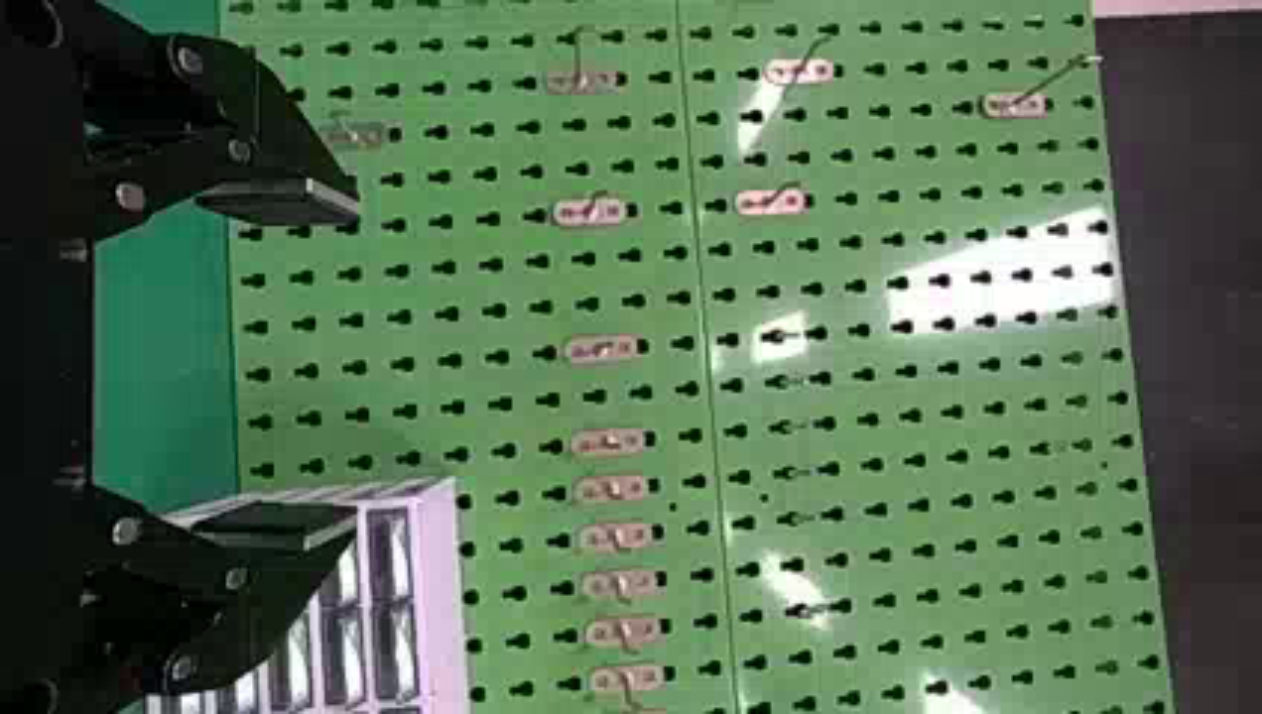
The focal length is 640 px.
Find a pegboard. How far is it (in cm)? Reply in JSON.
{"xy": [873, 388], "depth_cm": 70.6}
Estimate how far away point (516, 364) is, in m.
0.681
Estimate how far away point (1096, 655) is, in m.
0.708
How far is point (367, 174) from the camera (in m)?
0.684
